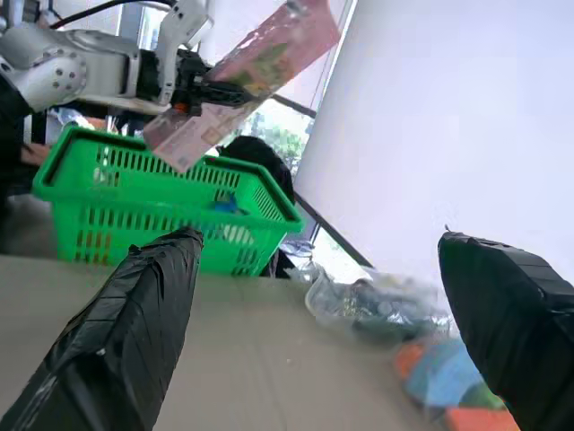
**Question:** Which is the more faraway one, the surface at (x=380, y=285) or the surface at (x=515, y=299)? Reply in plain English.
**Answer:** Between the surface at (x=515, y=299) and the surface at (x=380, y=285), the one that lies farther from the camera is the surface at (x=380, y=285).

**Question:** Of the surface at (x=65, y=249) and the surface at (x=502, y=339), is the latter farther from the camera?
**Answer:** no

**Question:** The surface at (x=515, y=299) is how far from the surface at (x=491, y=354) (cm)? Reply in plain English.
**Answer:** The distance from the surface at (x=491, y=354) to the surface at (x=515, y=299) is 1.6 cm.

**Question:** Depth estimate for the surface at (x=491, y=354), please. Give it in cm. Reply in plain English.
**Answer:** The surface at (x=491, y=354) has a depth from the camera of 7.6 cm.

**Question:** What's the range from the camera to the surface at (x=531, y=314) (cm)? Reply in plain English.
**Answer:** Looking through the camera, the surface at (x=531, y=314) is about 6.5 cm away.

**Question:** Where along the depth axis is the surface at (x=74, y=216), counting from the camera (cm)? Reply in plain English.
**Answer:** The photo places the surface at (x=74, y=216) at a depth of 48.1 cm.

